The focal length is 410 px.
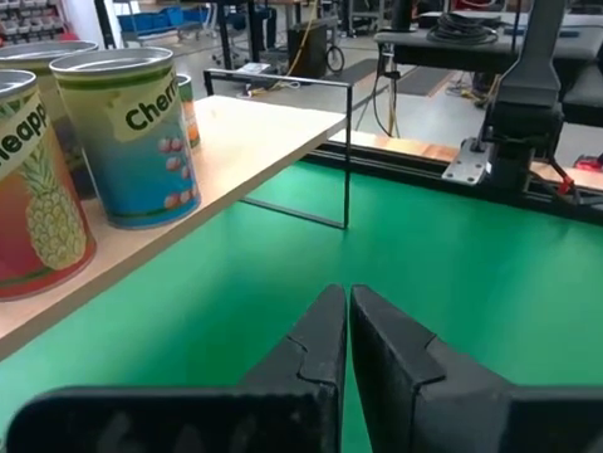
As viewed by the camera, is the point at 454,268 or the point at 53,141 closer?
the point at 53,141

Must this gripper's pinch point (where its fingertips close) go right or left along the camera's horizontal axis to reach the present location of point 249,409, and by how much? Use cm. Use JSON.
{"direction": "left", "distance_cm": 1.7}

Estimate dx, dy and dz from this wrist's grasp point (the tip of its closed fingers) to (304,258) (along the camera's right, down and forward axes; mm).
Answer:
(-9, 17, 369)

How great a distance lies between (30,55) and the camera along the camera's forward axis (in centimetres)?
25.9

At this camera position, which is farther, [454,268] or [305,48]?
[305,48]

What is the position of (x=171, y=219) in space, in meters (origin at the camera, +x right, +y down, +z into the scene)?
(-0.084, -0.004, 0.266)

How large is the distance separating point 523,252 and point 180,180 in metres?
0.400

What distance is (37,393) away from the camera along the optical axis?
1.108 ft

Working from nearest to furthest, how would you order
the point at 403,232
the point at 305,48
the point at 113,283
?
the point at 113,283 < the point at 403,232 < the point at 305,48

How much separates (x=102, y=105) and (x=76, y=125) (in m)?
0.024

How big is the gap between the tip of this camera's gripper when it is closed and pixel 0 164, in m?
0.169

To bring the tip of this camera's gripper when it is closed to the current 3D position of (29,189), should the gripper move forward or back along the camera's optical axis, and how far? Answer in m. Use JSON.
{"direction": "forward", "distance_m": 0.084}

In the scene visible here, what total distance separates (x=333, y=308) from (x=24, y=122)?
17.8 centimetres

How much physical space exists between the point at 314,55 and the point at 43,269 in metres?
4.452

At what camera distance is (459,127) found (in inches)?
125.02

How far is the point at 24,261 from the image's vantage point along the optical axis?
0.203 m

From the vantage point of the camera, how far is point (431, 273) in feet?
1.462

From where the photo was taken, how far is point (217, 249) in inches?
19.70

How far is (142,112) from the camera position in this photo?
0.756ft

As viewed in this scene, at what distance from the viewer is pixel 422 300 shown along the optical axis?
411mm

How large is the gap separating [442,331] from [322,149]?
1.402ft

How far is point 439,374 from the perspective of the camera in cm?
6.0

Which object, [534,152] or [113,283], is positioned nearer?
[113,283]

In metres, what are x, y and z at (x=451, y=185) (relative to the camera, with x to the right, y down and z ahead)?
(0.221, -0.060, 0.595)

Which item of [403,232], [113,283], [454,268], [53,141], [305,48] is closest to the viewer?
[53,141]

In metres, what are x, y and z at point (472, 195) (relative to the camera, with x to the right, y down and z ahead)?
(0.248, -0.045, 0.583)

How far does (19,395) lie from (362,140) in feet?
2.098
